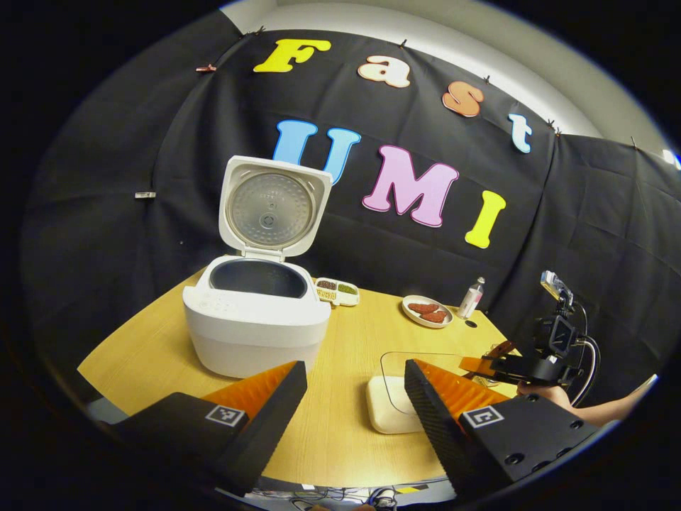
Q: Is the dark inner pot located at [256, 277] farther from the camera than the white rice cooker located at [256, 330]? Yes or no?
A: yes
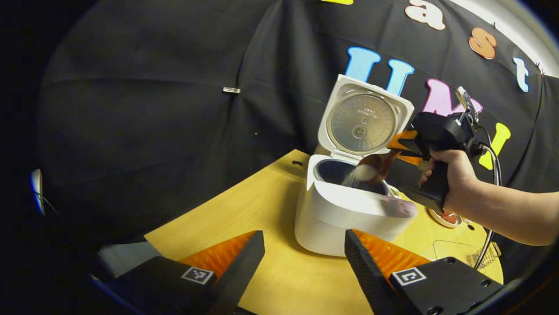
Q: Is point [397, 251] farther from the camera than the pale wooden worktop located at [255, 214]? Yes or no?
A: no
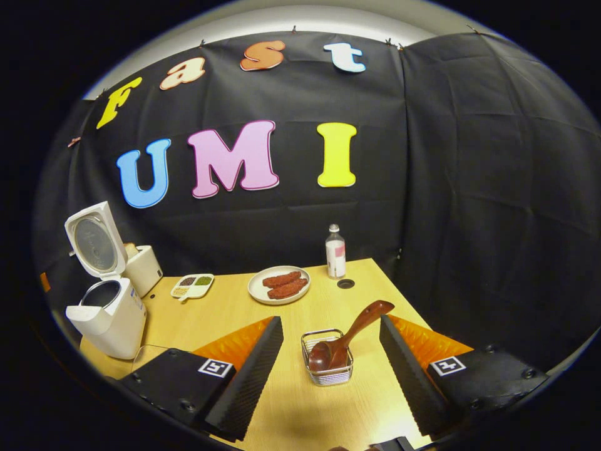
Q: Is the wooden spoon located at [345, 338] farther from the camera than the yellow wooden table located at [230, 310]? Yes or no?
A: no
